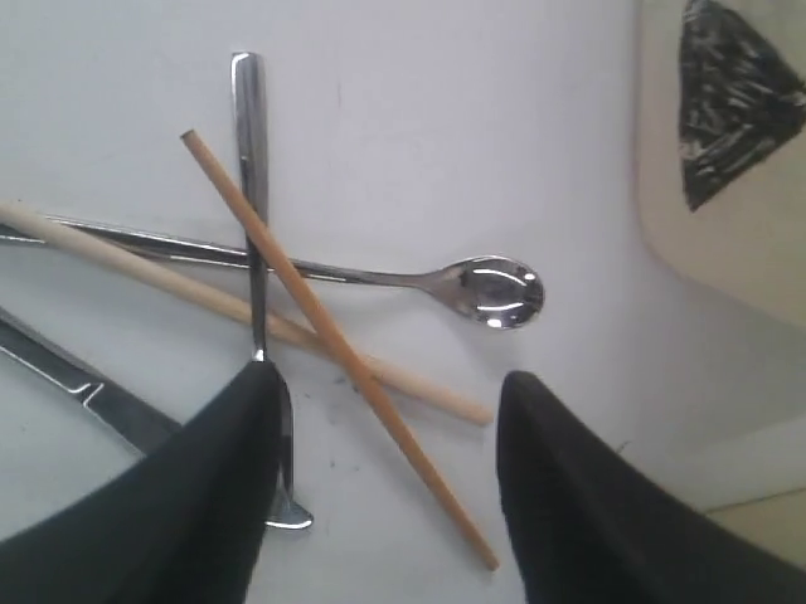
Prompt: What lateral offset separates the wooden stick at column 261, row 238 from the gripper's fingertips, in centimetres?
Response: Left by 4.6 cm

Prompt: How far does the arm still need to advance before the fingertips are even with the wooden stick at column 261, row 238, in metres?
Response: ~0.102 m

